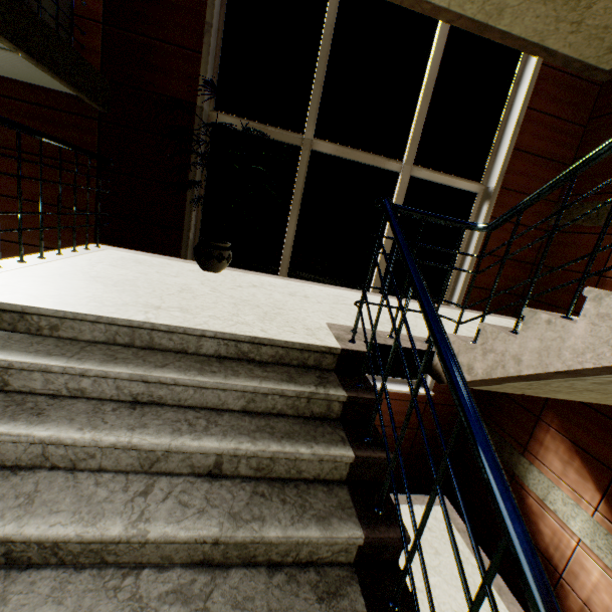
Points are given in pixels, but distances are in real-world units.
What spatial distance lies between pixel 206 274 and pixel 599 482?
16.2ft

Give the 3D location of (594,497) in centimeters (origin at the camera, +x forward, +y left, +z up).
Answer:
(359, -326, -218)

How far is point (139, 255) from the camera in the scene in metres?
3.73

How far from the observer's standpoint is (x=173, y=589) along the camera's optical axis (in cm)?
120

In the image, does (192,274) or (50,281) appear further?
(192,274)

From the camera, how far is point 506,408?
16.1 feet

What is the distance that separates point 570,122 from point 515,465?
15.8 feet

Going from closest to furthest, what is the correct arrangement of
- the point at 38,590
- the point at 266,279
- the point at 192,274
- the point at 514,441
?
1. the point at 38,590
2. the point at 192,274
3. the point at 266,279
4. the point at 514,441

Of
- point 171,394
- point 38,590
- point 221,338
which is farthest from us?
point 221,338

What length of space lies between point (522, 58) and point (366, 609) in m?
5.92

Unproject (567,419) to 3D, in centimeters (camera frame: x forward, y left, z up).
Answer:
(402, -329, -144)

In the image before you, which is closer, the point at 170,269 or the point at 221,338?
the point at 221,338

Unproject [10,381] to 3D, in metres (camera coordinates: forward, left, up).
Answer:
(1.57, 1.44, -0.37)

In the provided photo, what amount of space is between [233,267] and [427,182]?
115 inches

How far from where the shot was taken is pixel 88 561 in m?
1.22

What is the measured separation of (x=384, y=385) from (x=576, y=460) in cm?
386

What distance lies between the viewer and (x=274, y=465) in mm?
1583

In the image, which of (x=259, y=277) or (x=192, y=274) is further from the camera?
(x=259, y=277)

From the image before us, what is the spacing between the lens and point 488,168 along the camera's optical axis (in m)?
4.55

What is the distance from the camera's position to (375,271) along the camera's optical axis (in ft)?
15.4

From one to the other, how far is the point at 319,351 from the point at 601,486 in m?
3.93

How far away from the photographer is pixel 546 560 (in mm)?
3972

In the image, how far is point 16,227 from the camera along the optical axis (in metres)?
3.73
